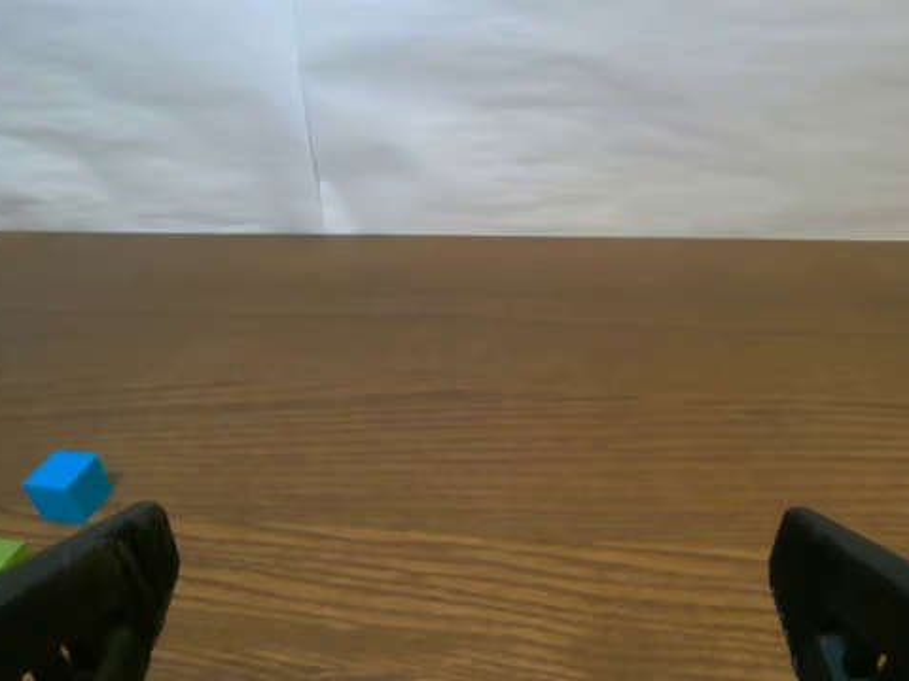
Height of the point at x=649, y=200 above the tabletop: 4 cm.
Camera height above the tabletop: 25 cm.
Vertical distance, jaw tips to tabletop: 17 cm.
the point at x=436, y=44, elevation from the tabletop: 18 cm.
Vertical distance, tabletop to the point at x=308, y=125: 11 cm.
